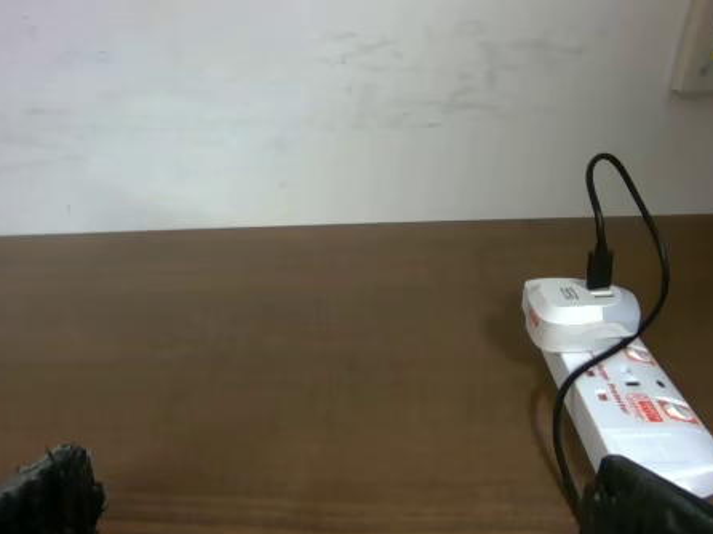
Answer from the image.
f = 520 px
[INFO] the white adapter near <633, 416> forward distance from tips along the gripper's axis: 16.8 cm
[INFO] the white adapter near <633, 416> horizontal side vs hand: right
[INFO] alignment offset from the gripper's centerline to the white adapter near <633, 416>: right 16.3 cm; down 12.0 cm
